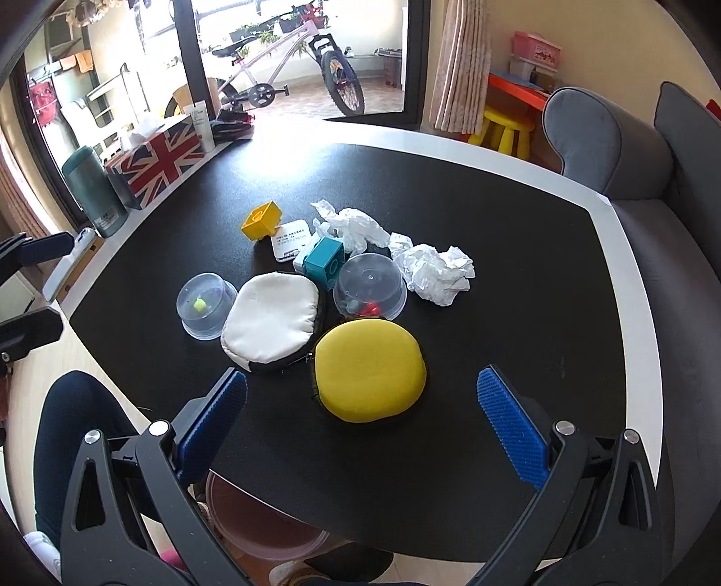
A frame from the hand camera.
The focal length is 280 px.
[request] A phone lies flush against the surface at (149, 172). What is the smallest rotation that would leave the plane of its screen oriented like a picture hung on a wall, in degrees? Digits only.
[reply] 1
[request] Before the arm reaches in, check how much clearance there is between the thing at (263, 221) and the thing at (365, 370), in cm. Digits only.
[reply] 12.9
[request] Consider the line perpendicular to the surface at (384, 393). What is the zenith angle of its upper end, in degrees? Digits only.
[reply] 4
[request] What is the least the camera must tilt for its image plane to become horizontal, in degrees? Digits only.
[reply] 35
